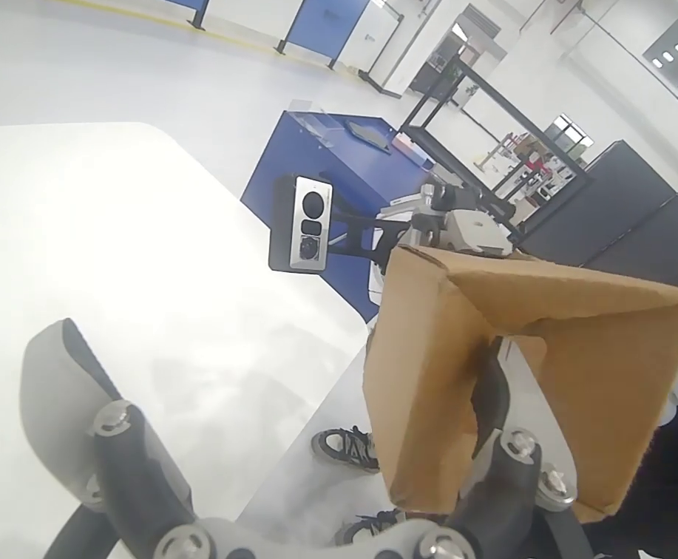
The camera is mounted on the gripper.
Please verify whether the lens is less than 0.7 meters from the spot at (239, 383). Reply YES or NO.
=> YES.
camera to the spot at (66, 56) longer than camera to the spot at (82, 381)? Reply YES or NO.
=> YES.
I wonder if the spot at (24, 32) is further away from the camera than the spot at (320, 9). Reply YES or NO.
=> NO.
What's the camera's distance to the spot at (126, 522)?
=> Estimated at 0.06 meters.
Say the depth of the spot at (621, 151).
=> 3.53 meters.
